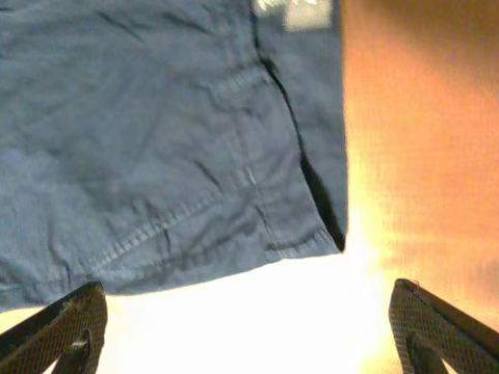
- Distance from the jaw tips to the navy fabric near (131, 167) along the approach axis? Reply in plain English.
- Along the gripper's pointing direction, the navy fabric near (131, 167) lies ahead of the fingertips by 18.5 cm.
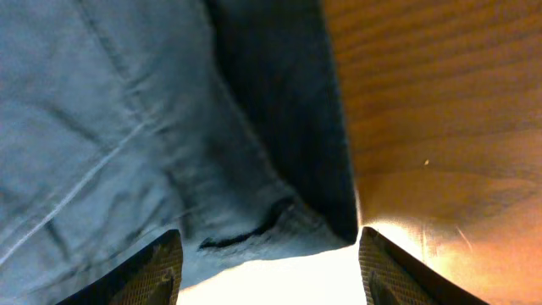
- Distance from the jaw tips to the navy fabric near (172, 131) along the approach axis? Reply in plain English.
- Along the gripper's pointing direction, the navy fabric near (172, 131) lies ahead of the fingertips by 2.5 cm.
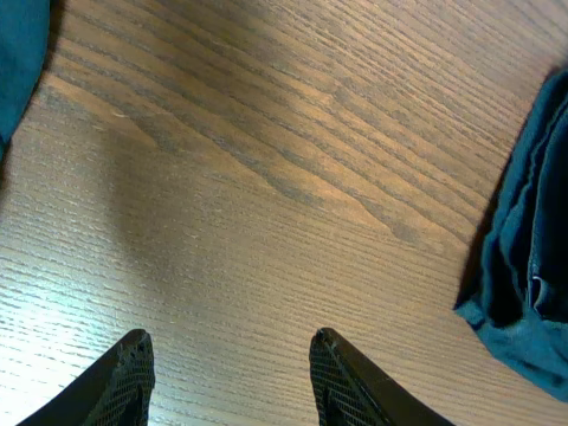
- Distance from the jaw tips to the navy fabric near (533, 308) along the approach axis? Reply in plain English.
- Along the gripper's pointing direction, the navy fabric near (533, 308) lies ahead of the fingertips by 13.6 cm.
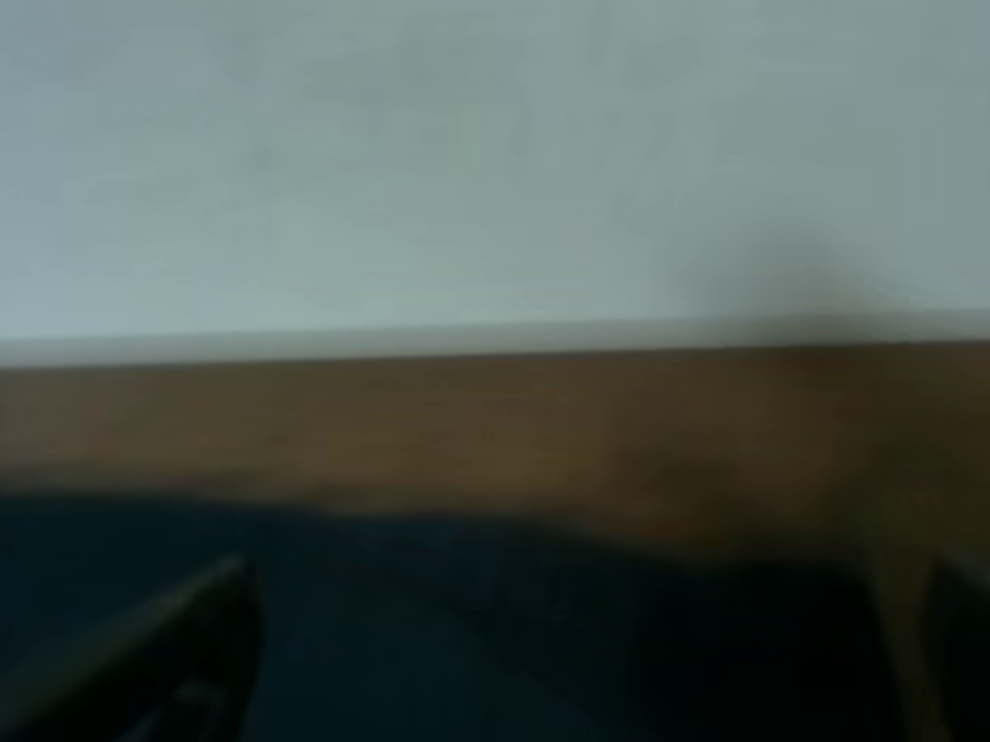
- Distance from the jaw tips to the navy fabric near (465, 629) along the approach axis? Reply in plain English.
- Along the gripper's pointing direction, the navy fabric near (465, 629) lies ahead of the fingertips by 11.6 cm.
